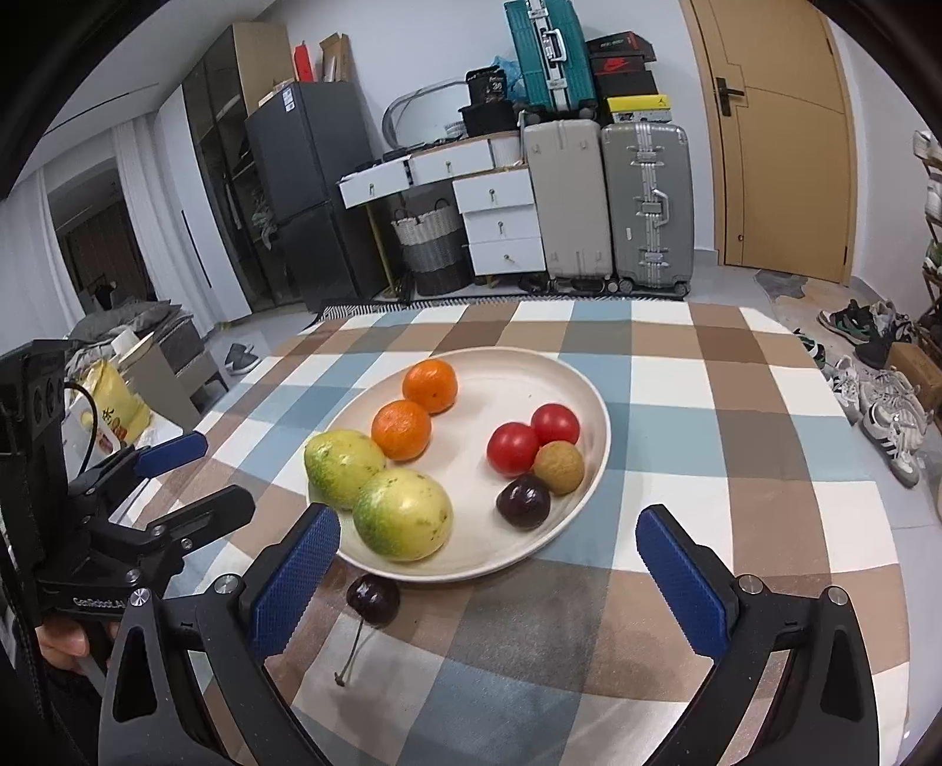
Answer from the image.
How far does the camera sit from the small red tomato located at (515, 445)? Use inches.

About 7.7 inches.

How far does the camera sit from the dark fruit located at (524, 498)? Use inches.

About 6.8 inches.

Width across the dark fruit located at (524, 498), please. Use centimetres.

About 2.6 centimetres.

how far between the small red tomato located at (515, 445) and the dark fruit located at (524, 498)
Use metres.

About 0.034 metres.

